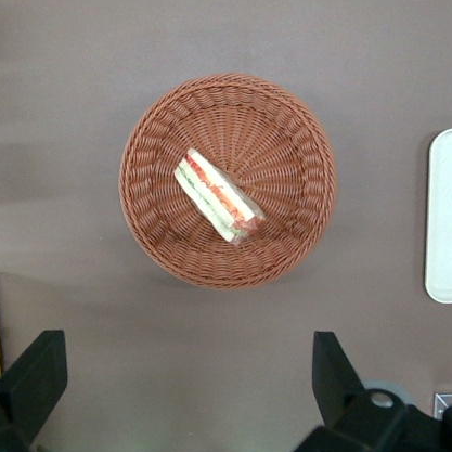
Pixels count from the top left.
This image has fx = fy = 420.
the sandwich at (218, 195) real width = 54 mm
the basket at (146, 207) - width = 292 mm
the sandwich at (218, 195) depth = 532 mm
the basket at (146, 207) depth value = 602 mm
